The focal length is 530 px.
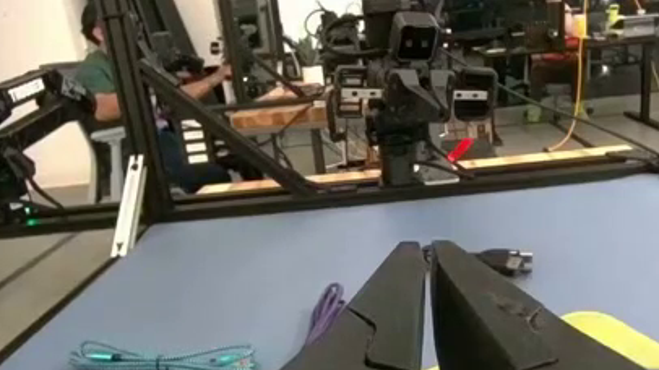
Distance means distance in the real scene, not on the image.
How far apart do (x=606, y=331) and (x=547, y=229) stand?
30.8 centimetres

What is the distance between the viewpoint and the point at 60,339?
0.521 m

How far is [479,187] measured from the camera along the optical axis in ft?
2.402

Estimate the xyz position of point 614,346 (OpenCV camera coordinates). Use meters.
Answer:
(0.160, 0.091, 0.278)

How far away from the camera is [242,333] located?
480mm

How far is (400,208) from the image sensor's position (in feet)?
2.374

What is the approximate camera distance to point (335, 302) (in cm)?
49.5

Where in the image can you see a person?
(103, 75)

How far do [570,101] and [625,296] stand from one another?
407.2cm

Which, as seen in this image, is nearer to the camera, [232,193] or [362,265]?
[362,265]

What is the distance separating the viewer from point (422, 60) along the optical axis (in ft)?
1.837

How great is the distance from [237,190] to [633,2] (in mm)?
4613

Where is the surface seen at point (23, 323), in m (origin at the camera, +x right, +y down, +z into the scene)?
(-0.313, 0.143, 0.577)

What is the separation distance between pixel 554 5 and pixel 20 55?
389.9 cm

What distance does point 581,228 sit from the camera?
57.0 centimetres

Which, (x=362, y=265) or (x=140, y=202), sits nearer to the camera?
(x=362, y=265)

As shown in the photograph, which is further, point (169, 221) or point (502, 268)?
point (169, 221)

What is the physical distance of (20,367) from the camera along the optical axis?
1.600ft
